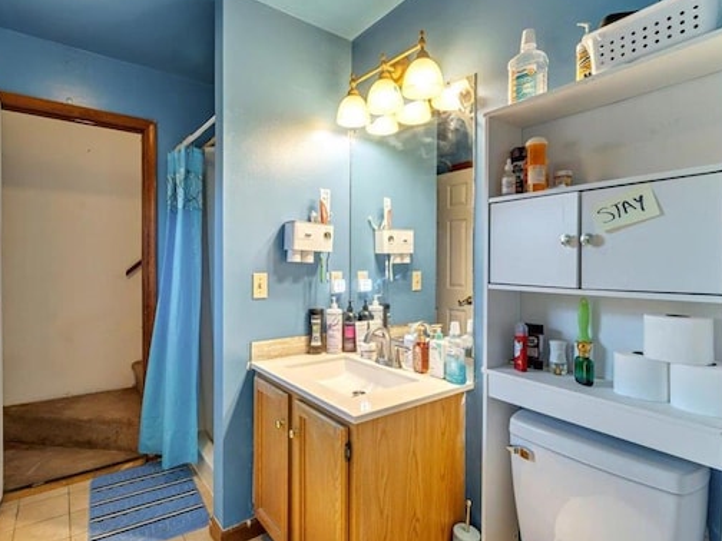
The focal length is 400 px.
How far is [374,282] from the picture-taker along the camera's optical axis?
2.04m

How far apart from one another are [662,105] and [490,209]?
0.50m

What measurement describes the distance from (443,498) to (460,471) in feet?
0.38

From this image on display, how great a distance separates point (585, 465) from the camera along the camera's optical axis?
1.08 m

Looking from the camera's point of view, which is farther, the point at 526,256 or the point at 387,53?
the point at 387,53

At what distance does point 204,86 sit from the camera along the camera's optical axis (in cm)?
271

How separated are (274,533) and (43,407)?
2.21m

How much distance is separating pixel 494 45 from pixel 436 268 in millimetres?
862

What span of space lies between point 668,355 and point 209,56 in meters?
2.59

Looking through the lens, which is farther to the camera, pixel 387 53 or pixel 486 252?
pixel 387 53

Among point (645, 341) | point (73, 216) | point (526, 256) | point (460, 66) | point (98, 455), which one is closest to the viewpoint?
point (645, 341)

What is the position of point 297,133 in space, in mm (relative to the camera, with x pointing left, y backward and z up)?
(311, -1940, 663)

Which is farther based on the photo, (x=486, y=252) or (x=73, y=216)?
(x=73, y=216)

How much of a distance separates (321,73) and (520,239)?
140cm

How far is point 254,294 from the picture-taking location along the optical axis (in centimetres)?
182

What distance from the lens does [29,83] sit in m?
2.11

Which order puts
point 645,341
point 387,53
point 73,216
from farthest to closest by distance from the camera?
point 73,216 → point 387,53 → point 645,341

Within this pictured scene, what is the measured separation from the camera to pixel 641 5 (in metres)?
1.12

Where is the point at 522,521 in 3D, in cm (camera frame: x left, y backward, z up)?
(-48, -123, -75)

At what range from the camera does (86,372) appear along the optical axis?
3.14m

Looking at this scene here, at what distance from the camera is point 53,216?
119 inches

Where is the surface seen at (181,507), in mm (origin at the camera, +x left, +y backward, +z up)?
(907, -2029, -1191)

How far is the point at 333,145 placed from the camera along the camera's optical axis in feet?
6.76
